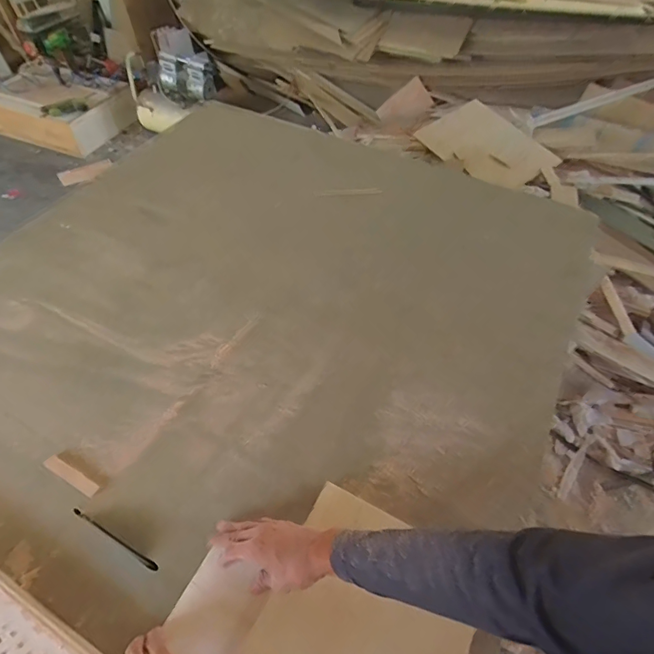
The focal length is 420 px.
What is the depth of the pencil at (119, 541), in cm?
60.8
